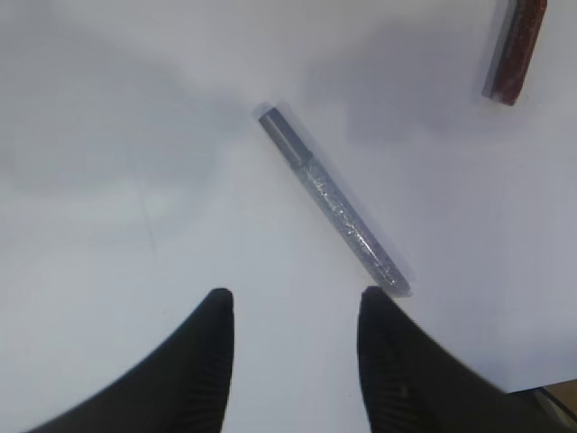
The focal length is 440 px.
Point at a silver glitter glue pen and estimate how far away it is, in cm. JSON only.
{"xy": [345, 220], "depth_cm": 24.1}
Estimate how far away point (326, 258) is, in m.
0.25
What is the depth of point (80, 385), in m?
0.25
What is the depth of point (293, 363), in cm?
26.3
